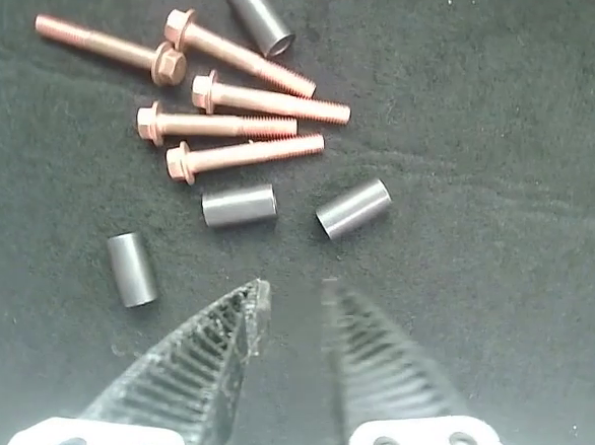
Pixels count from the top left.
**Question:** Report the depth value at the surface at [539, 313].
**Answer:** 0.240 metres.

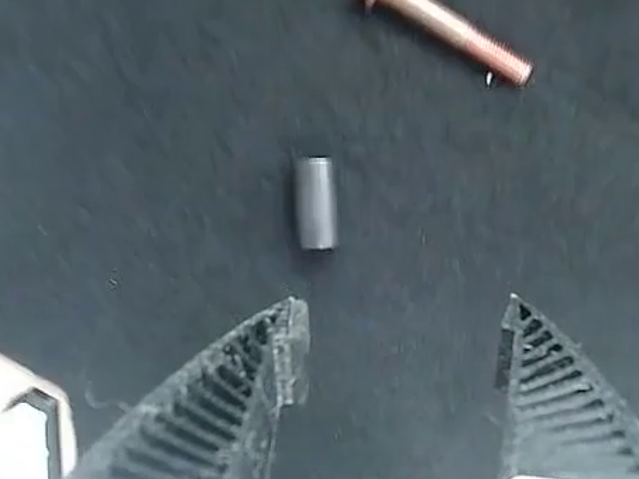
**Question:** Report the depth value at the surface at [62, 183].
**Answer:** 0.286 metres.

